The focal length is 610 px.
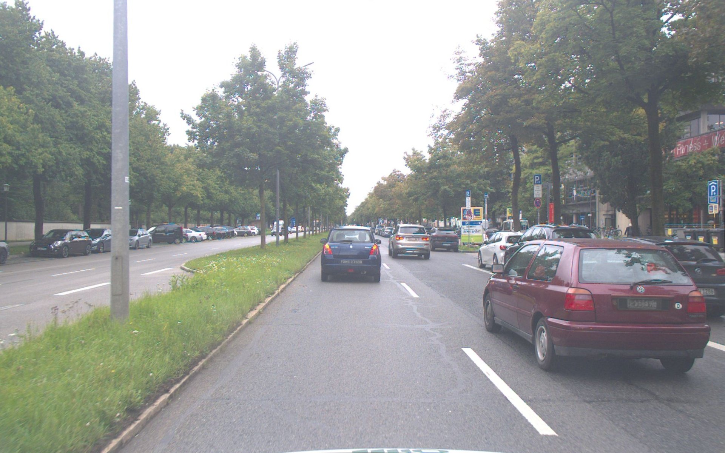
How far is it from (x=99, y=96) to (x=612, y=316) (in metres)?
47.5

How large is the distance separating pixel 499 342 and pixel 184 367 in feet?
14.0

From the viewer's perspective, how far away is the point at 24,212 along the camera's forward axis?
60265 millimetres

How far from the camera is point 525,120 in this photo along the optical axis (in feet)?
78.5

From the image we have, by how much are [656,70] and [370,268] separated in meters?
8.63

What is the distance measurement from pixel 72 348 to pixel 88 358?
1.58ft

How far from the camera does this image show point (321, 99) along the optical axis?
94.0 ft

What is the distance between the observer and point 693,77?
620 inches

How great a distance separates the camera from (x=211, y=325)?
24.4 ft

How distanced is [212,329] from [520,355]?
373 centimetres

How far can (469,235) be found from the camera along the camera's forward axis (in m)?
44.4

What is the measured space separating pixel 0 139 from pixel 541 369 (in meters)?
25.2

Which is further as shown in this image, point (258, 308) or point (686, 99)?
point (686, 99)

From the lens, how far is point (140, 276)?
18.6 m

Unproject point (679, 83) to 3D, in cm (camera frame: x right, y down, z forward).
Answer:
(796, -341, 1560)

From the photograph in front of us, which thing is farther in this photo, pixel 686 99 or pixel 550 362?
pixel 686 99

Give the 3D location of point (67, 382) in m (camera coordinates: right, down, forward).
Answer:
(-2.28, 1.15, 4.61)

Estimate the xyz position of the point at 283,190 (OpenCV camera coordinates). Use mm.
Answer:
(-5684, -2090, 40582)

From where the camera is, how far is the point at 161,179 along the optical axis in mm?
48829

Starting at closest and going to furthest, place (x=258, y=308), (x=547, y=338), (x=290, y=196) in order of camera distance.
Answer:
(x=547, y=338)
(x=258, y=308)
(x=290, y=196)

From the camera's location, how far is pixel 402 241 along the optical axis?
29.1m

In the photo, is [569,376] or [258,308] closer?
[569,376]

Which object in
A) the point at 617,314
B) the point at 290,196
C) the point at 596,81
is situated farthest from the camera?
the point at 290,196
